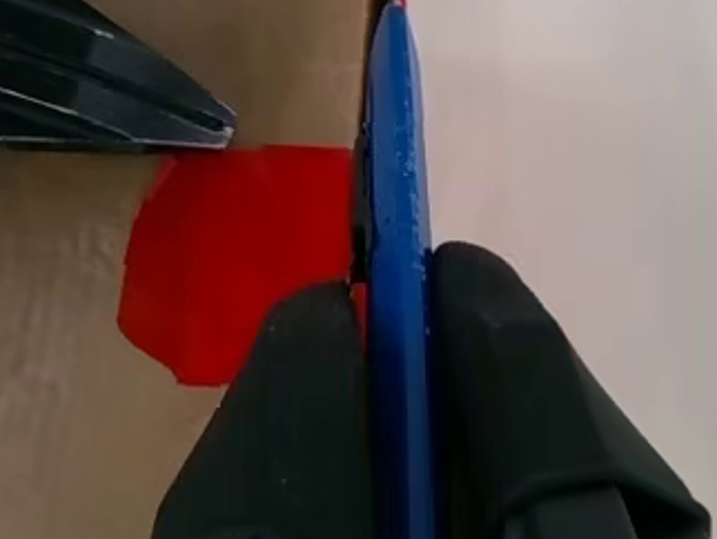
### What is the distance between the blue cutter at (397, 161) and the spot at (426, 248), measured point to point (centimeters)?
1.1 cm

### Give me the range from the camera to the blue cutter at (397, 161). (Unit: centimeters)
9.7 cm

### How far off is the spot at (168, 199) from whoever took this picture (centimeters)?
14.5 cm

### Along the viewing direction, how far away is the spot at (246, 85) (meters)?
0.151 m

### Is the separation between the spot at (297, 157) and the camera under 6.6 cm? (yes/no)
no

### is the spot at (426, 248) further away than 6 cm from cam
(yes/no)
yes

